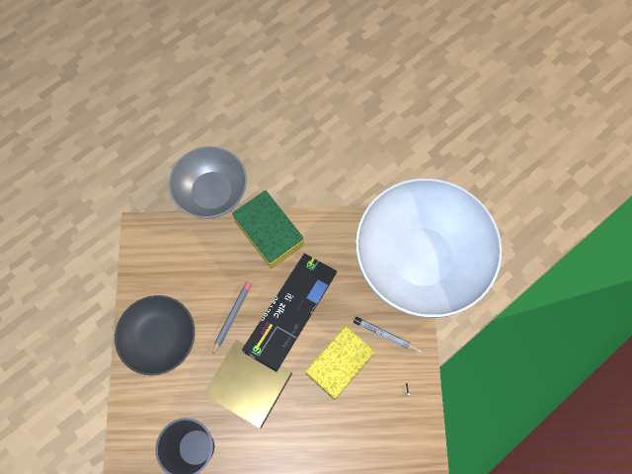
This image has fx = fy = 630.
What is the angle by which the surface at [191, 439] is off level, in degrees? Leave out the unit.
1
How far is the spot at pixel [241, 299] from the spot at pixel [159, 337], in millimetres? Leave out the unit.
130
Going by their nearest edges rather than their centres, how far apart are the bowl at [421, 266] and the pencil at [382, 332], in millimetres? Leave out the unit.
42
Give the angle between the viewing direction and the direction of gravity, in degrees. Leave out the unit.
18
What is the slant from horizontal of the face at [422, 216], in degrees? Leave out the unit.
27
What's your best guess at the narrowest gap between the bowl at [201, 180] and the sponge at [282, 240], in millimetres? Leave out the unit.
5
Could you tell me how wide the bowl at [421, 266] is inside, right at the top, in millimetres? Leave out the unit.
202
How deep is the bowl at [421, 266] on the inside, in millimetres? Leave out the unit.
57
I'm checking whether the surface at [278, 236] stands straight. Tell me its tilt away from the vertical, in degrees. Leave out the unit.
90
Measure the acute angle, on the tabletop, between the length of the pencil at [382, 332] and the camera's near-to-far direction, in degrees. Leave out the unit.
63
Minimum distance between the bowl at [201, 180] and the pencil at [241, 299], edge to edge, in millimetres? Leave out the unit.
106
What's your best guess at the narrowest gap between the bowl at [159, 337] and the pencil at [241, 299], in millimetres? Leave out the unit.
31
